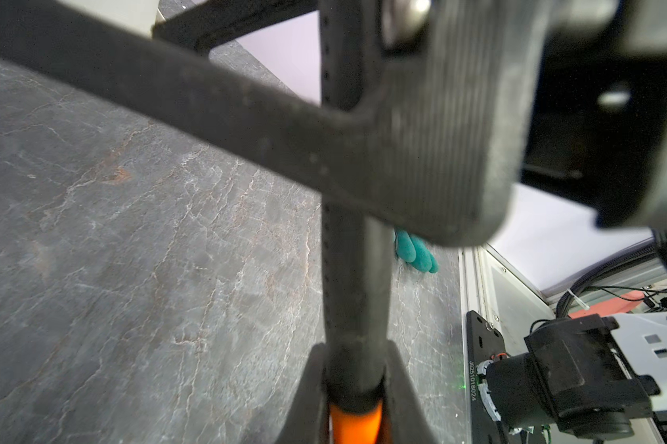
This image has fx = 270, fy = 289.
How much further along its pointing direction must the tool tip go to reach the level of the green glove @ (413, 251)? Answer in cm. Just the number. 23.0
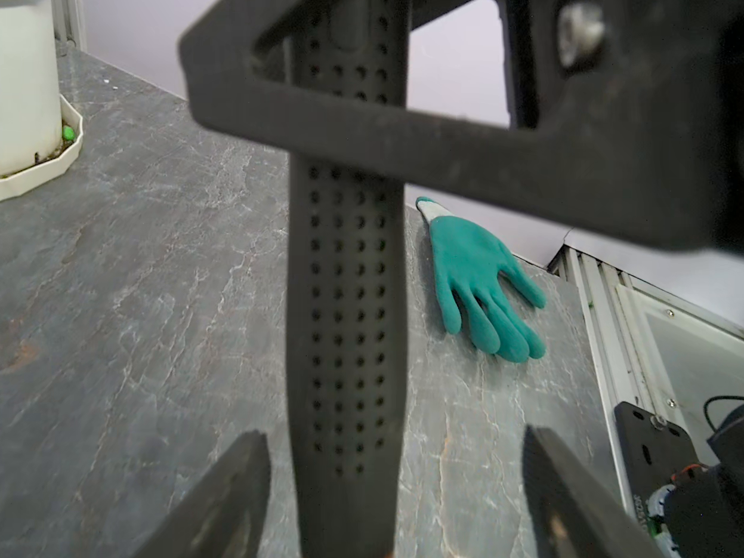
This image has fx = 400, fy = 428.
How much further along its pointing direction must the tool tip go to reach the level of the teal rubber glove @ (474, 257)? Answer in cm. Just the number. 29.4
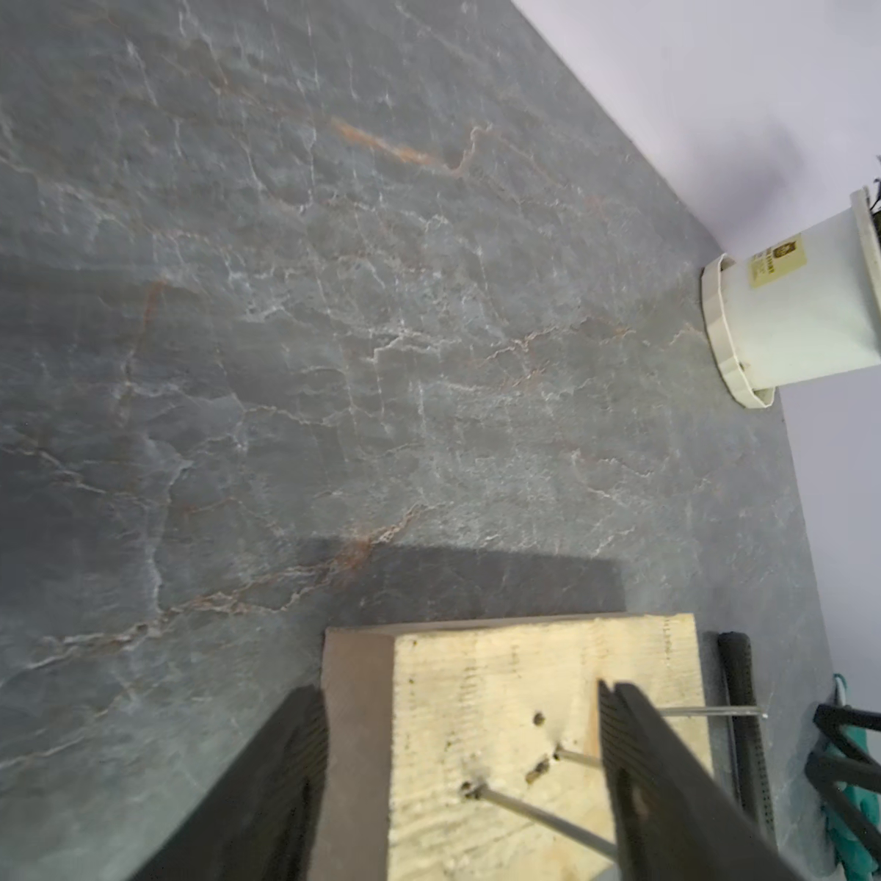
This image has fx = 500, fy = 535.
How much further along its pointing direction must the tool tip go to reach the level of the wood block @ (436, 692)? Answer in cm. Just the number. 3.3
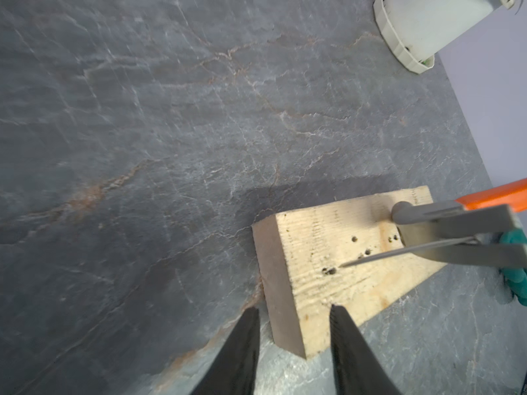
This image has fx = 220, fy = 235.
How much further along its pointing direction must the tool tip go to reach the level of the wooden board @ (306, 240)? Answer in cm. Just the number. 5.1
